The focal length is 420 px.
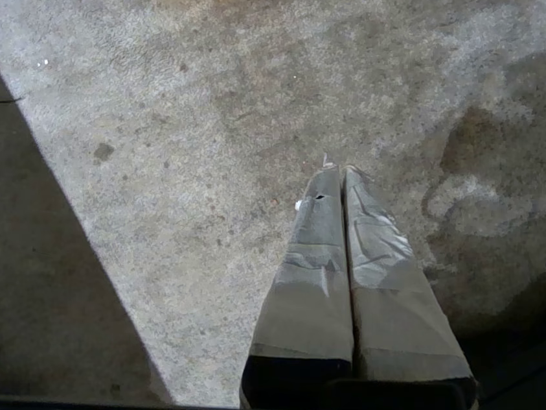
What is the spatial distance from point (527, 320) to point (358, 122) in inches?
12.94

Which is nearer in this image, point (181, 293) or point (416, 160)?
point (416, 160)

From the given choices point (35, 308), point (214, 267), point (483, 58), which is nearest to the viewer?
point (483, 58)

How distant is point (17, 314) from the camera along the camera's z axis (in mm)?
572

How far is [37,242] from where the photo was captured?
540 millimetres

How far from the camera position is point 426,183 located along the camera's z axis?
472 millimetres

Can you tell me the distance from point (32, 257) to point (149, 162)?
20.1cm

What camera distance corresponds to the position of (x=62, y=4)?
1.508ft

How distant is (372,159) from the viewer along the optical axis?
18.53 inches

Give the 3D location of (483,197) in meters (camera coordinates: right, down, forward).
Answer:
(0.243, -0.008, 0.470)

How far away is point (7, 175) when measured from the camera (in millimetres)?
520

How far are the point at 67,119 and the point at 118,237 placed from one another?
148 mm

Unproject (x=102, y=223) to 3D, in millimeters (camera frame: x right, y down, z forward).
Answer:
(-206, 23, 524)

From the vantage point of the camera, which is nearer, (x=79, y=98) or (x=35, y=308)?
(x=79, y=98)

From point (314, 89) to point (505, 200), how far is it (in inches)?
10.03

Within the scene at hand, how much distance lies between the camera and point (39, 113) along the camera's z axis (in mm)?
496

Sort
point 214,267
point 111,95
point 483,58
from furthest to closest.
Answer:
point 214,267, point 111,95, point 483,58

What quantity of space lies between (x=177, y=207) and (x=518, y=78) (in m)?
0.41

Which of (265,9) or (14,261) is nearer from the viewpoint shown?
(265,9)

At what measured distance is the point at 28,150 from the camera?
1.669ft

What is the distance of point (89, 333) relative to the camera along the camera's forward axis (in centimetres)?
56.7

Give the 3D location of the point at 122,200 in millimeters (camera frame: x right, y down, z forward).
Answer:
(-179, -5, 513)

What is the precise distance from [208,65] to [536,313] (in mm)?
492
